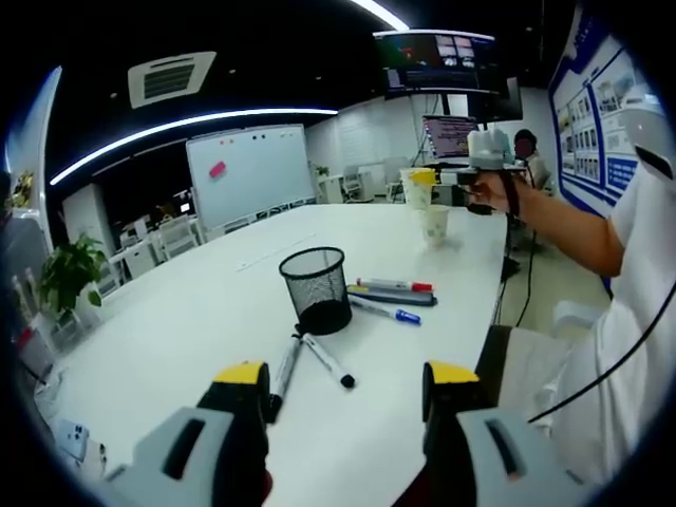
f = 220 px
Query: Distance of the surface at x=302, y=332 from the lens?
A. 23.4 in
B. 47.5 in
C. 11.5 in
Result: C.
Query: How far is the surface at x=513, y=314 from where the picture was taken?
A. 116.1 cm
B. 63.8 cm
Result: A.
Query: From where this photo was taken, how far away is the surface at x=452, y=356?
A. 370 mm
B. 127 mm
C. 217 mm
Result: C.
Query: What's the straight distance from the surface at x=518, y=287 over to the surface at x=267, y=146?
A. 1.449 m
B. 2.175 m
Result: B.
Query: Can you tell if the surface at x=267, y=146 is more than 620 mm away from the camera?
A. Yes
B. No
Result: A.
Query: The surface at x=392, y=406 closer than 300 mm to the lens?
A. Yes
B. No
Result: A.
